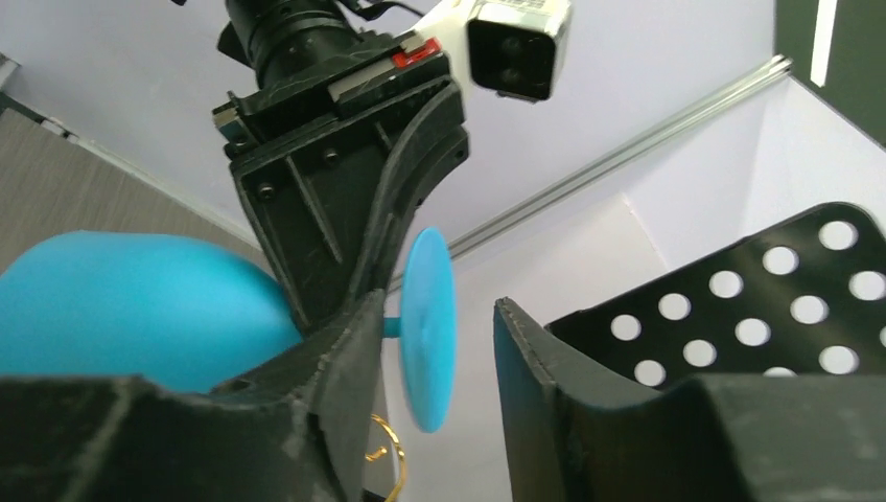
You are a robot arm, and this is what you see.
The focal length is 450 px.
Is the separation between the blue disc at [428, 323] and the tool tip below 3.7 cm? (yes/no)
Yes
